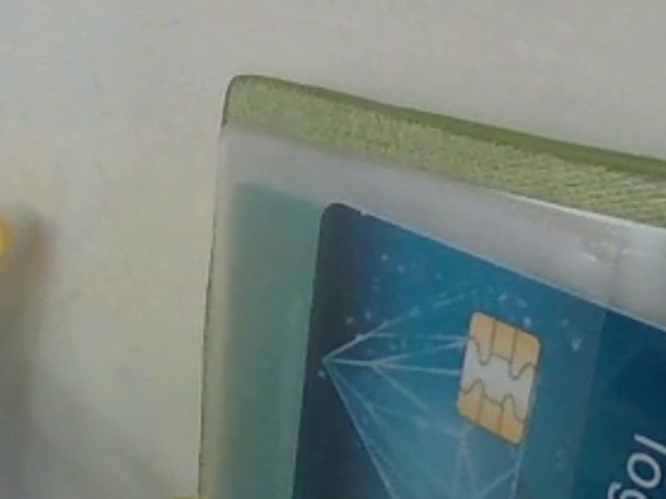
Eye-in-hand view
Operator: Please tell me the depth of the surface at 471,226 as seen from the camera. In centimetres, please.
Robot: 9.9 cm
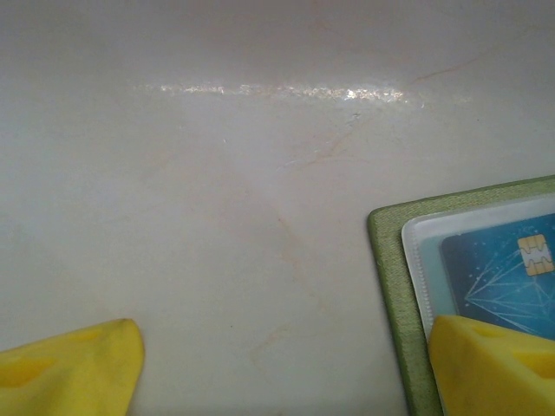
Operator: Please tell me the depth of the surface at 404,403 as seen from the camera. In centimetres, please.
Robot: 9.8 cm
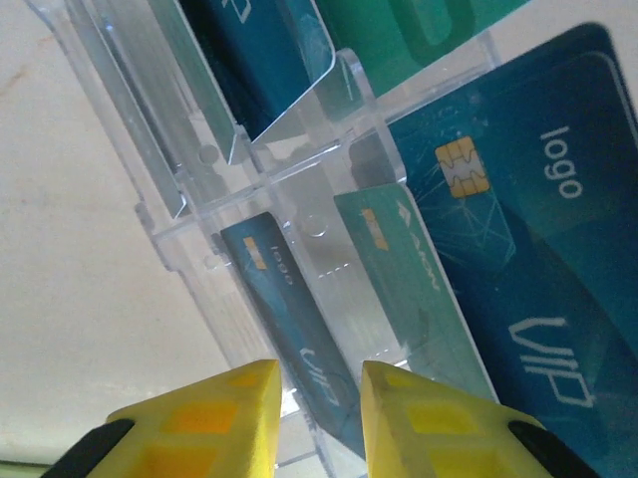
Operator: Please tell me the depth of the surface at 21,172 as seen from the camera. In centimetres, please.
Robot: 16.1 cm
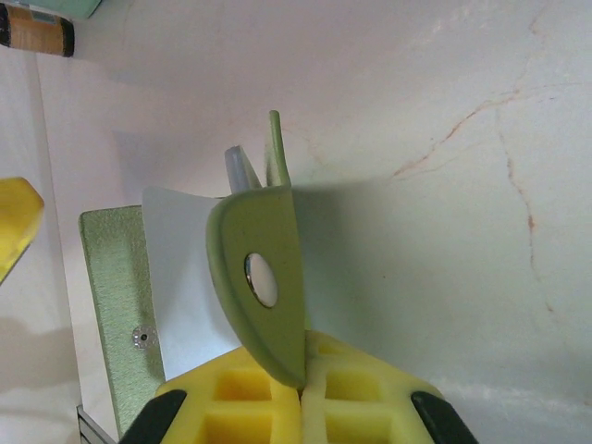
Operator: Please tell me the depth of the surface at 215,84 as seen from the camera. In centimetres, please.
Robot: 20.5 cm
